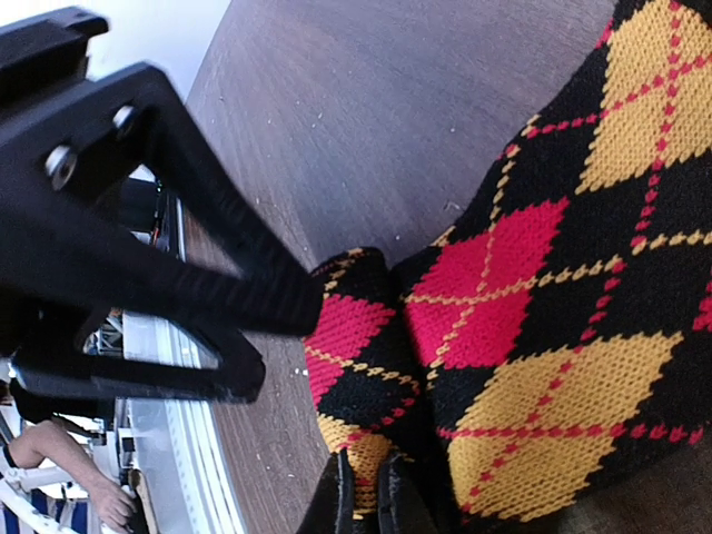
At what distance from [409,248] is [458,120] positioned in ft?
0.133

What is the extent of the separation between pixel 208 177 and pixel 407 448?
0.259ft

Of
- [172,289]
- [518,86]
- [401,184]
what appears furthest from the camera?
[401,184]

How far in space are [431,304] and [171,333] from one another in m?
0.314

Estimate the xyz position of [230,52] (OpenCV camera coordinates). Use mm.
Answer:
(-129, -208, 317)

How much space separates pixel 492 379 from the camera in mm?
73

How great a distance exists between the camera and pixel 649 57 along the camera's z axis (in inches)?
2.08

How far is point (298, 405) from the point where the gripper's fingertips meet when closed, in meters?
0.063

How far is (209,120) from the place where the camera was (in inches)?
12.78

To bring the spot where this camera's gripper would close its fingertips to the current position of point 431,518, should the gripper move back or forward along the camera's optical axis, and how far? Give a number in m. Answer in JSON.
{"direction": "back", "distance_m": 0.032}

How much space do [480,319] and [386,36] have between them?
4.58 inches

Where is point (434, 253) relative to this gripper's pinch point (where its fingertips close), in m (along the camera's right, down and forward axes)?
(0.017, -0.057, 0.004)

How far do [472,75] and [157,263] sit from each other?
0.096m

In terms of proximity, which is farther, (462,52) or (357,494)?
(462,52)

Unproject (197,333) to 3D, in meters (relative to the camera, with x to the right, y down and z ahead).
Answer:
(-0.052, 0.022, 0.110)

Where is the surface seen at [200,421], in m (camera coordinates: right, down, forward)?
(-0.120, 0.117, 0.248)

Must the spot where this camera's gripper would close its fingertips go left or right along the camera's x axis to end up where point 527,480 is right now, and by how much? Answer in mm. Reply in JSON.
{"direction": "right", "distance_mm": 28}

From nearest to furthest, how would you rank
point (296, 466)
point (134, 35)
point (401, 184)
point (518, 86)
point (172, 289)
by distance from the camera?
point (172, 289) < point (518, 86) < point (401, 184) < point (296, 466) < point (134, 35)

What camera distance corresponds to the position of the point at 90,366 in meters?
0.084

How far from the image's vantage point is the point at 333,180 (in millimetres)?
146

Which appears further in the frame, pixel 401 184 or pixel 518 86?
pixel 401 184

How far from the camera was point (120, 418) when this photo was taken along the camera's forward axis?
0.645 metres

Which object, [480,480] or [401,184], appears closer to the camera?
[480,480]

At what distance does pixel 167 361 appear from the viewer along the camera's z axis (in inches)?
13.07

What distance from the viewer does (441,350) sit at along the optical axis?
0.086 metres

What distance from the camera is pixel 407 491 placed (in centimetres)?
6.9

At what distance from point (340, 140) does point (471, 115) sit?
62 millimetres
